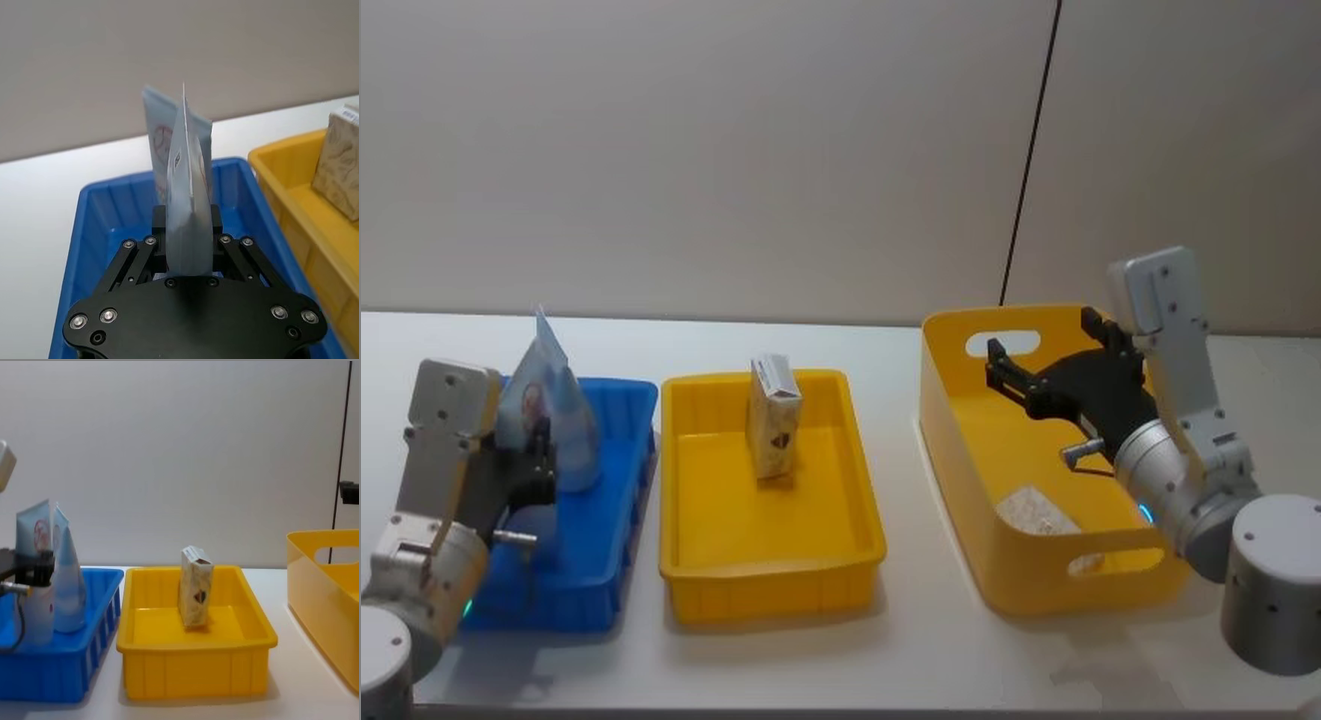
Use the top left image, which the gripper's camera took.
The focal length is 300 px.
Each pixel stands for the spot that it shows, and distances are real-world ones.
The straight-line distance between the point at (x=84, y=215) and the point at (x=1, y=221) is 14.2 centimetres.
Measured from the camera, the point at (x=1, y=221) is 36.4 centimetres away.
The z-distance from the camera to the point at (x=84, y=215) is 30.1 centimetres.
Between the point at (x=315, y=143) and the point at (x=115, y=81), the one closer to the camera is the point at (x=315, y=143).
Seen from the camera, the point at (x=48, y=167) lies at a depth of 43.8 centimetres.
